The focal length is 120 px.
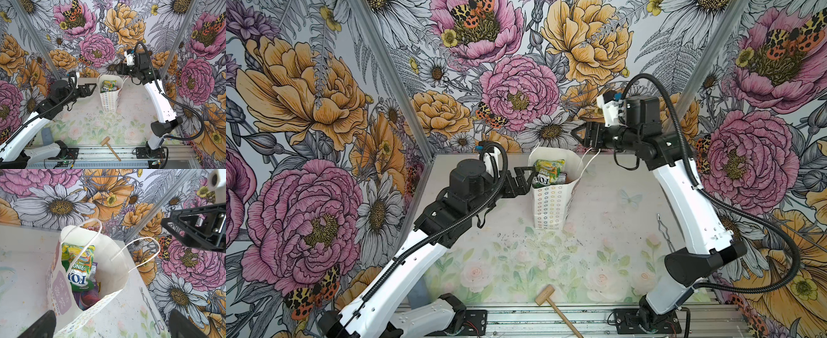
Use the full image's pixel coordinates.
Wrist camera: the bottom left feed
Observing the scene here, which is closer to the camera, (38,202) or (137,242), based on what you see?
(38,202)

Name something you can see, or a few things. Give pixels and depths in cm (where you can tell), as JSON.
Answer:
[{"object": "green-and-yellow packet", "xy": [83, 269], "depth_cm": 30.6}, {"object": "white cord handles", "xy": [141, 251]}, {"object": "purple packet", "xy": [88, 299], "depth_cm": 33.1}, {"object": "paper bag", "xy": [118, 262], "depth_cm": 37.5}]

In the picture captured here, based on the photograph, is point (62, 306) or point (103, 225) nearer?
point (62, 306)

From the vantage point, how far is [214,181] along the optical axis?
0.214m

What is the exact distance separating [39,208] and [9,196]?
0.100 m

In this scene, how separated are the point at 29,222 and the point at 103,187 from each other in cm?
37.9

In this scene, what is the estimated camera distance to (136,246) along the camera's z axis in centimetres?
94.7

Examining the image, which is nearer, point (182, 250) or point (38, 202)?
point (38, 202)

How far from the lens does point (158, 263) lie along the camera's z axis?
0.805m

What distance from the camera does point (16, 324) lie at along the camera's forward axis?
343mm

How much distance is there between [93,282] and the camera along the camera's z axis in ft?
1.190

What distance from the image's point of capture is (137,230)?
2.992ft

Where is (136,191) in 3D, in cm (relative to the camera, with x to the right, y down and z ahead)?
(13.3, -32.4, 64.4)

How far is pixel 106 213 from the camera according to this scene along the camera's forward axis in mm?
682

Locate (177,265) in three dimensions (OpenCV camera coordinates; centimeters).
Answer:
(39.6, 6.8, 71.3)

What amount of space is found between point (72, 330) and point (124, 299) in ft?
1.002

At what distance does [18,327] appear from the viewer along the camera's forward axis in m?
0.342
